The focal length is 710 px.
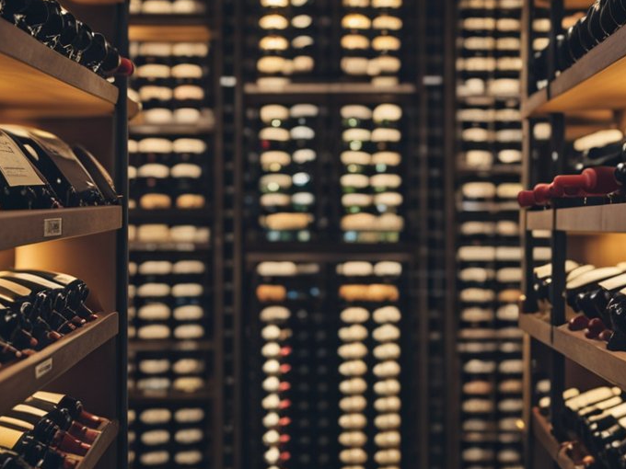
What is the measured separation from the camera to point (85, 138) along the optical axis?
2158mm

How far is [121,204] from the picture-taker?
2.06 metres

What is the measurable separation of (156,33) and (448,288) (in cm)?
184

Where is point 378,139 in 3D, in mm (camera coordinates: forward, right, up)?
(3354, 312, 455)

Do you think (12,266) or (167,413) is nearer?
(12,266)

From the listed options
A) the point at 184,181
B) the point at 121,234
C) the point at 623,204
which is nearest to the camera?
the point at 623,204

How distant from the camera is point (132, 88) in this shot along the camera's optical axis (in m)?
3.37

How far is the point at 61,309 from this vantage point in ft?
5.60

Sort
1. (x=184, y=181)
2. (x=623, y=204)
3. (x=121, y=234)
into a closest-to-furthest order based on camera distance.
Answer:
(x=623, y=204) < (x=121, y=234) < (x=184, y=181)

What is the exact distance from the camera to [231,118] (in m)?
3.34

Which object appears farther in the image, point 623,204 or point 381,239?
point 381,239

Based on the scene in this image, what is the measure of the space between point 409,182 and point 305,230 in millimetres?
546

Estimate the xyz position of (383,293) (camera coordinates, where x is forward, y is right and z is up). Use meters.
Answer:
(3.38, 0.33, -0.28)

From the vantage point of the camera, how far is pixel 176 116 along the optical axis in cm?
331

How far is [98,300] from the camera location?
2.12 meters

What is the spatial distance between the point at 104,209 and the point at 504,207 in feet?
6.81

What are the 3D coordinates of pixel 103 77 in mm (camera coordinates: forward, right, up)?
(1938, -580, 435)

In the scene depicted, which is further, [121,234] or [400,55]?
[400,55]

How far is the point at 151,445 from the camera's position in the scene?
3.34 metres

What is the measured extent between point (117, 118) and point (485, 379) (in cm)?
216

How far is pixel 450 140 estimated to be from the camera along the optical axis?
3.29 m

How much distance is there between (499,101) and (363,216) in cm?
84

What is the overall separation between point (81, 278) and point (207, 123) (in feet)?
4.45
